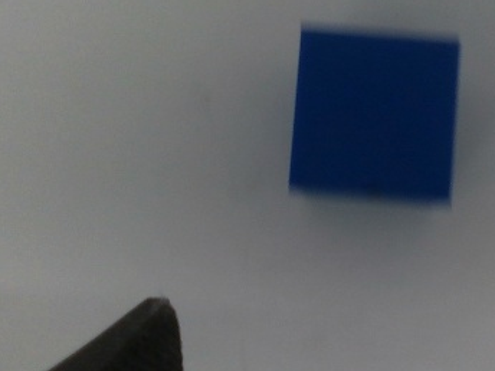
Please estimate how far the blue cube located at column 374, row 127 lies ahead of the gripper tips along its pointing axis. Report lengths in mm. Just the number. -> 89
